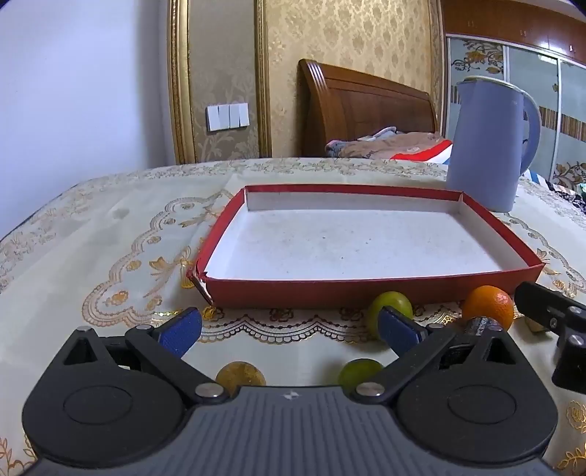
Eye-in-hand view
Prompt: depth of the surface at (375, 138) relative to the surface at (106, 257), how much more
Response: ~109.3 centimetres

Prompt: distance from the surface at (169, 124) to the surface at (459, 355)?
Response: ~95.1 centimetres

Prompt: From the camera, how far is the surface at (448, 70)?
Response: ~260.5 centimetres

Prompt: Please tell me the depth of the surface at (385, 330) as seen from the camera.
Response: ~12.5 centimetres

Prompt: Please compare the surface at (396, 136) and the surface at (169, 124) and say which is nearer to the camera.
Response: The surface at (169, 124)

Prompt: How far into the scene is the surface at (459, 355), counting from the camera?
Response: ~7.8 centimetres

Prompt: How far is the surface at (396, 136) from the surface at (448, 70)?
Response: ~249.4 centimetres

